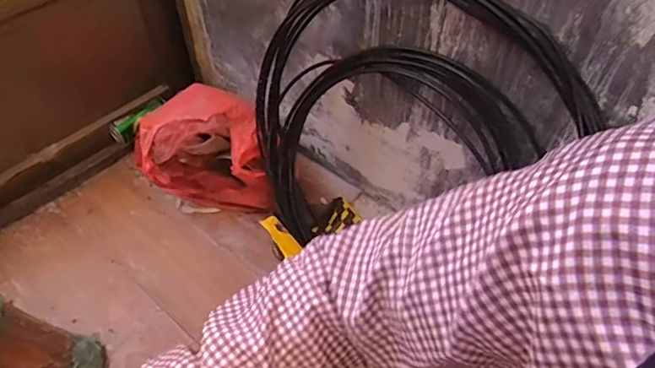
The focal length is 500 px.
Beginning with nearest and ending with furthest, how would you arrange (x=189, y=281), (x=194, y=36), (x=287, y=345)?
(x=287, y=345), (x=189, y=281), (x=194, y=36)

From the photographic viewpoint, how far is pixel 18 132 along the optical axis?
4.161 ft

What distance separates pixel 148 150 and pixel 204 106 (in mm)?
170

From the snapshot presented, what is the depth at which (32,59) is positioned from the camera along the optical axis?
4.037 feet

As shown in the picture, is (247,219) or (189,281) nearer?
(189,281)

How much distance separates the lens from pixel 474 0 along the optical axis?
2.578 feet

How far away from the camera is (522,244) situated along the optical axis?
0.23m

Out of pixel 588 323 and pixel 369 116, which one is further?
pixel 369 116

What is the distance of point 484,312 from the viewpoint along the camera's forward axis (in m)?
0.25

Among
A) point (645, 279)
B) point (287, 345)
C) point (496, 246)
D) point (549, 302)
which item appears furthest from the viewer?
point (287, 345)

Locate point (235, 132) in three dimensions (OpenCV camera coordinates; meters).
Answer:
(-0.221, -0.122, 1.206)

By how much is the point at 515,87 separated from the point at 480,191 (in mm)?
611

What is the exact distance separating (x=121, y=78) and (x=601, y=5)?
1.21m

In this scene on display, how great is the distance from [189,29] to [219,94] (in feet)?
1.05

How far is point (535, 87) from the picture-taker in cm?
80.3

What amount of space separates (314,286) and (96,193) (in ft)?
3.92

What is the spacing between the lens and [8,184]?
50.88 inches

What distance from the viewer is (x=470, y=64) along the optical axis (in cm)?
87.4

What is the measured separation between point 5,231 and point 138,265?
0.40 meters

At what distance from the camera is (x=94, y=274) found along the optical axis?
47.07 inches

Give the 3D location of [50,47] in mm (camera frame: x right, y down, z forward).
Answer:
(-690, -339, 1254)

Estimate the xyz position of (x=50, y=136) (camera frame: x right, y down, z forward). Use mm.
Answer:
(-731, -126, 1327)

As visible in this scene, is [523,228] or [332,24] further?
[332,24]
